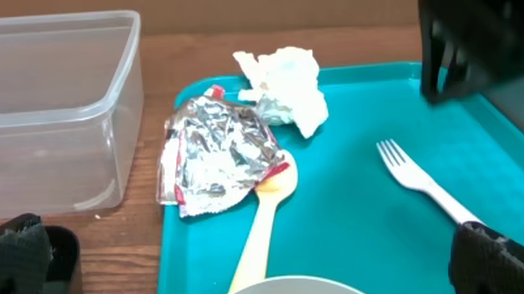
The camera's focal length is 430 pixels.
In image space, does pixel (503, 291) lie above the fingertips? No.
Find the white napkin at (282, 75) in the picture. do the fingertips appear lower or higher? Lower.
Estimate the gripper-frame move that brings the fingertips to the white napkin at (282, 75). 2.8 cm to the right, 8.7 cm down, 28.0 cm forward.
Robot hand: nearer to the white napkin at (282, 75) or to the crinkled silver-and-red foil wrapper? The crinkled silver-and-red foil wrapper.
